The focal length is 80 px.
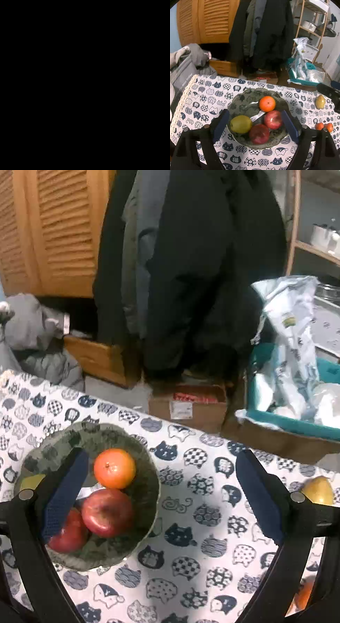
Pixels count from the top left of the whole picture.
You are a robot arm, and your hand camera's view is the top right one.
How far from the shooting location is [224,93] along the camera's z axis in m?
0.362

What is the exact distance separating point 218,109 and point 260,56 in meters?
0.408

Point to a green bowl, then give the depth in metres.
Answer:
[242,100], 0.354 metres

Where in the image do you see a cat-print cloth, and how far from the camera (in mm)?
(206, 104), 316 mm

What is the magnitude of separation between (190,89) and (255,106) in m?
0.356

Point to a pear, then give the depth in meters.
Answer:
(241, 124), 0.235 meters

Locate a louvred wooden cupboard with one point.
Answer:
(206, 21)

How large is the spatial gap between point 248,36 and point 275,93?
39.5cm

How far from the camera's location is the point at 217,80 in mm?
386

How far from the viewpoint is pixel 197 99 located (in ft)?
1.046

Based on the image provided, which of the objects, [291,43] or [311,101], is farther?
[291,43]

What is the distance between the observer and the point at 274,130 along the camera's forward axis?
28.1 centimetres

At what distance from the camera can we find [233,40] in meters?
0.496

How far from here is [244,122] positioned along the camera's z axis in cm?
24.2

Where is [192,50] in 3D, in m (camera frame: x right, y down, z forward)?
(-0.531, -0.301, 0.475)

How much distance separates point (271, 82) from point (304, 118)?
0.504 m

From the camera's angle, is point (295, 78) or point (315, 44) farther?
point (315, 44)

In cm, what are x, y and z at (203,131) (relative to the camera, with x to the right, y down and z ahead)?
(-5.5, 4.8, 6.0)

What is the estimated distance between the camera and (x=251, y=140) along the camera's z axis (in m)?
0.217

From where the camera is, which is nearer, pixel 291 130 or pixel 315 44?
pixel 291 130

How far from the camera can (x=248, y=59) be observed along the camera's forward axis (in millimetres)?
610
